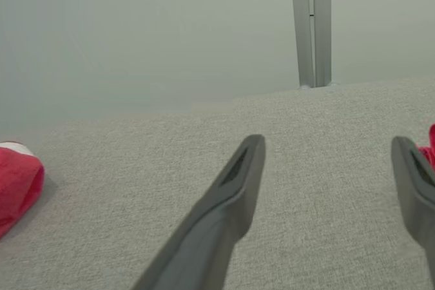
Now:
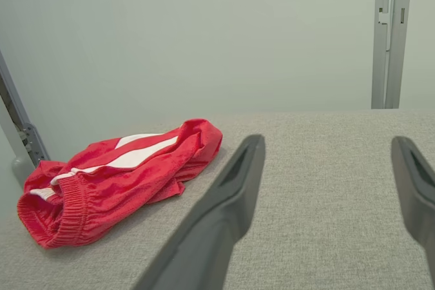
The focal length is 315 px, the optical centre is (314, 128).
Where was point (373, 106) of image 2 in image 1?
[302, 81]
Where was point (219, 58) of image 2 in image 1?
[94, 38]
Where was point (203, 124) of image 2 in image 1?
out of view
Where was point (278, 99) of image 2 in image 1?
[184, 84]
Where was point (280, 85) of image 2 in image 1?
[183, 66]
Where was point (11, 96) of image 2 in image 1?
out of view
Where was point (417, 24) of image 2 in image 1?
out of view
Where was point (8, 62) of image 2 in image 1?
out of view
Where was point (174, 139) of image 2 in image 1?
out of view
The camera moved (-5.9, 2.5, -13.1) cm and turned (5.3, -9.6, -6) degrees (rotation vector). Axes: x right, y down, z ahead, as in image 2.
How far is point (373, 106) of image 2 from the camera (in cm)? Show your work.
Same point in image 1: (302, 81)
Lens distortion: small
Without the rotation = (302, 81) rotated by (-5.3, 9.6, 6) degrees = (358, 112)
Parallax in x = 358 − 373 = -15 px
Pixels from centre = 358 − 314 = 44 px
Depth = (focal length × move right − pixels from centre × move ahead) ÷ parallax = (315 × (-5.9) − 44 × (-13.1)) ÷ (-15) = (-1858.5 − (-576.4)) ÷ (-15) = -1282.1 ÷ (-15) = 85.5 cm
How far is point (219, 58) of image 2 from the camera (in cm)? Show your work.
Same point in image 1: (94, 38)
Lens distortion: too large to triangulate
Depth by eye ≈ 81.1 cm
